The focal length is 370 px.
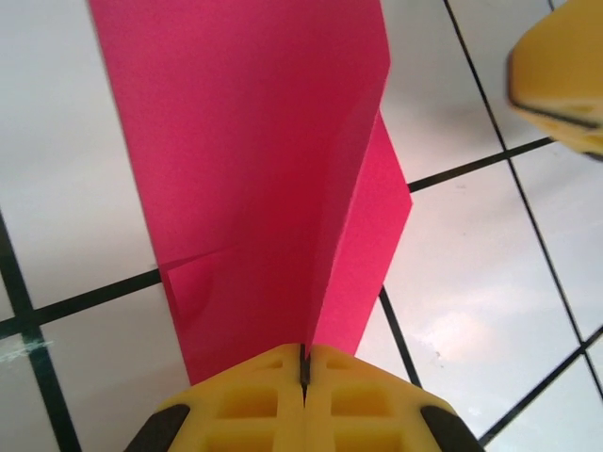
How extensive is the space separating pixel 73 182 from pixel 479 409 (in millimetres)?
161

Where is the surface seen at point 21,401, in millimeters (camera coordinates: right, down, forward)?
(-64, 40, 85)

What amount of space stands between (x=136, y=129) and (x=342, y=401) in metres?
0.091

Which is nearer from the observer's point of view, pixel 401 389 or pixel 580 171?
pixel 401 389

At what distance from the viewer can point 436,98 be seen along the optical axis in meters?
0.168

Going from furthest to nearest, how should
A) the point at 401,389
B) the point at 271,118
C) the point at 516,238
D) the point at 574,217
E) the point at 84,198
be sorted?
the point at 574,217 → the point at 516,238 → the point at 271,118 → the point at 84,198 → the point at 401,389

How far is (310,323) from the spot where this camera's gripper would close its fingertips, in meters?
0.022

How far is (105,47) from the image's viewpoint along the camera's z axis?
0.109 metres

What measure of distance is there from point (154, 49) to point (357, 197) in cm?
8.3

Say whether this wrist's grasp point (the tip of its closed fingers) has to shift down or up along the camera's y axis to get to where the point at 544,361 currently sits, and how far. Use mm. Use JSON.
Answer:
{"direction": "down", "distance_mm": 25}

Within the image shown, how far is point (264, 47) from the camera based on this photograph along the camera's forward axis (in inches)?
5.16

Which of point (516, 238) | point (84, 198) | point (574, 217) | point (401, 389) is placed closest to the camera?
point (401, 389)

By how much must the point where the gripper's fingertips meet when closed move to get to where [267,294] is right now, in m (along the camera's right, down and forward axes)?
(-0.011, -0.014, 0.020)

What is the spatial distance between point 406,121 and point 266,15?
0.228ft

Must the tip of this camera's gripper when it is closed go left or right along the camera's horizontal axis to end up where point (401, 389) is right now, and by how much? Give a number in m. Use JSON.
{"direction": "right", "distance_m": 0.018}

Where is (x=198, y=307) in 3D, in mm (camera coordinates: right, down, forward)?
(-29, 22, 106)

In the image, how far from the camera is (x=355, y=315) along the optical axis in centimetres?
12.8

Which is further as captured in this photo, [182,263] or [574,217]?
[574,217]

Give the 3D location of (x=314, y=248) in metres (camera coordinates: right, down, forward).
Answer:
(0.005, 0.007, 0.124)

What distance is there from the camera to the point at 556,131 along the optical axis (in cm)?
9.9

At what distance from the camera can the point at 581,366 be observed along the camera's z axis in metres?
0.176

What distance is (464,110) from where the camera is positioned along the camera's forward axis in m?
0.175

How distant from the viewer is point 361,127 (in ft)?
0.472

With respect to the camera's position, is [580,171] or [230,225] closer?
[230,225]

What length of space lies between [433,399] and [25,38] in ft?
0.435

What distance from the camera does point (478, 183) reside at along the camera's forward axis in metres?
0.169
